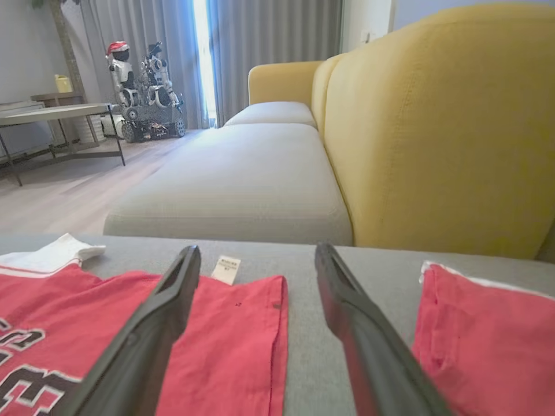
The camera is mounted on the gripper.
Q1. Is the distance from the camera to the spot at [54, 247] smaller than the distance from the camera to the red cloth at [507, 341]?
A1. nope

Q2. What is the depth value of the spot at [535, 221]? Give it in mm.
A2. Roughly 489 millimeters from the viewpoint.

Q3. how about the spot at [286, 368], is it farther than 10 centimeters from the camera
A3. yep

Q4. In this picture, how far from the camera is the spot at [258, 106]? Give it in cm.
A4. The spot at [258, 106] sits about 242.4 centimeters away.

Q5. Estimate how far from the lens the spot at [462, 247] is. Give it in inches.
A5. Roughly 20.3 inches.

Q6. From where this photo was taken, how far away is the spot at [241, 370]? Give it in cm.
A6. Maybe 20.7 centimeters.

